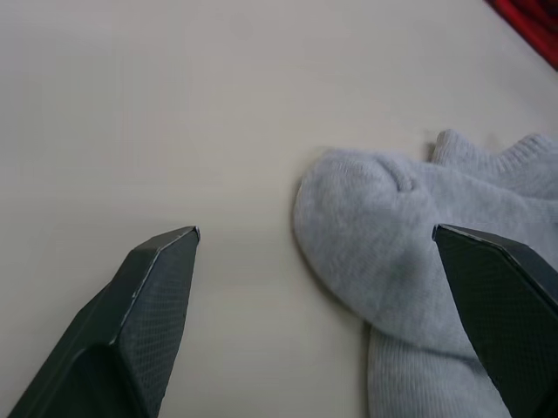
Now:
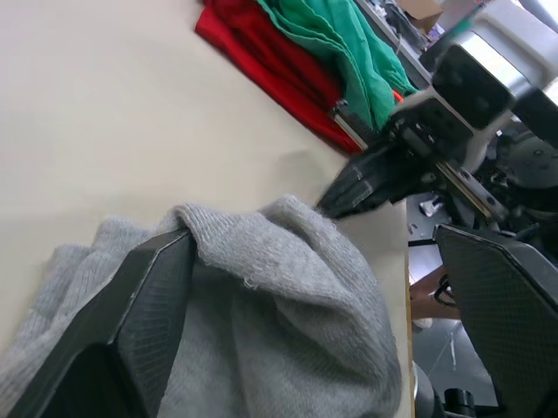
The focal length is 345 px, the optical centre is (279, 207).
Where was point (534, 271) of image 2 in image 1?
on the gripper
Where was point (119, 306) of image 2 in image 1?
on the gripper
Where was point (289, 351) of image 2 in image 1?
out of view
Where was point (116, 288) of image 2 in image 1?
on the gripper
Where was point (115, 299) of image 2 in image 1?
on the gripper
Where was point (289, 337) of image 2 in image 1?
out of view
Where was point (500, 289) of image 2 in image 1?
on the gripper
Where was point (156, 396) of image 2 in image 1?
on the gripper
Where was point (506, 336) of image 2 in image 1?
on the gripper
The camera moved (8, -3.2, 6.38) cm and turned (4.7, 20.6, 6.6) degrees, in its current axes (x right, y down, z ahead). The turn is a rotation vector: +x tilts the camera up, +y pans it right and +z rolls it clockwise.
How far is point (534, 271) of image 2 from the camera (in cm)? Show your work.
In image 1: it moves with the camera, so can't triangulate
Depth ~ 6.6 cm
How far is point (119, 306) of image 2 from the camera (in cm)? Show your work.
In image 1: it moves with the camera, so can't triangulate
Depth ~ 6.1 cm
